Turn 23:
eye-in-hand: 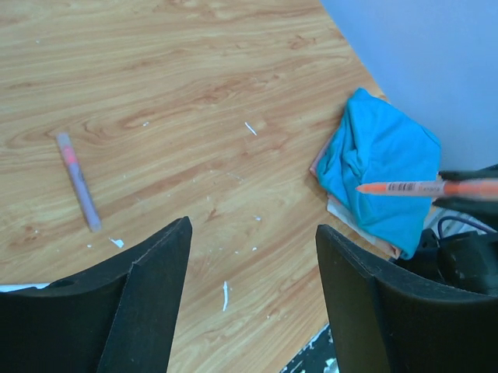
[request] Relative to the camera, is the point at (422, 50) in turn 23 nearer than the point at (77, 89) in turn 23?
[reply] No
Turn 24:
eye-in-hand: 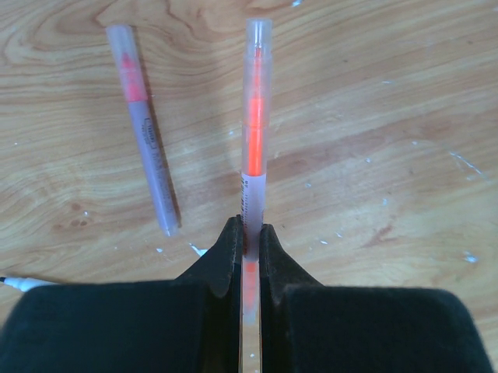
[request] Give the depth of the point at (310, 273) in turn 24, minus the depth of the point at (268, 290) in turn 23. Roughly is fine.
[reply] -186 millimetres
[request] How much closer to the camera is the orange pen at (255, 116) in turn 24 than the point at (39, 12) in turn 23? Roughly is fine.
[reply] 272 millimetres
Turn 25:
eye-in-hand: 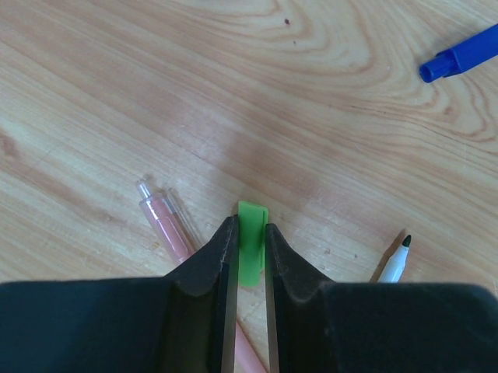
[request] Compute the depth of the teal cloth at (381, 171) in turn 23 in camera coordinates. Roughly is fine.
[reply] 529 millimetres
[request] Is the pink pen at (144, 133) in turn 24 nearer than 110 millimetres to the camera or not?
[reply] No
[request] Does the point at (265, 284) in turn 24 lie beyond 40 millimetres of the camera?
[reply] Yes
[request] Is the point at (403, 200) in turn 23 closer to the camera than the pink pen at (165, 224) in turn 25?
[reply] No
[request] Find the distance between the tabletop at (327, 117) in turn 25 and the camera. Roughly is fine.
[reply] 144 millimetres
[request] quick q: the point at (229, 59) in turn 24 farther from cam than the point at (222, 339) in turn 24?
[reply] Yes
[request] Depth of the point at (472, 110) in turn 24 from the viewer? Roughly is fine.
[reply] 178 millimetres
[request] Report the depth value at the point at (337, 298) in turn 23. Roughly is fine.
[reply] 107 millimetres
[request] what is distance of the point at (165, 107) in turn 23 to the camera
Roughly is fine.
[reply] 422 millimetres
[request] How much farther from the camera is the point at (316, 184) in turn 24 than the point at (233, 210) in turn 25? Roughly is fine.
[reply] 36 millimetres
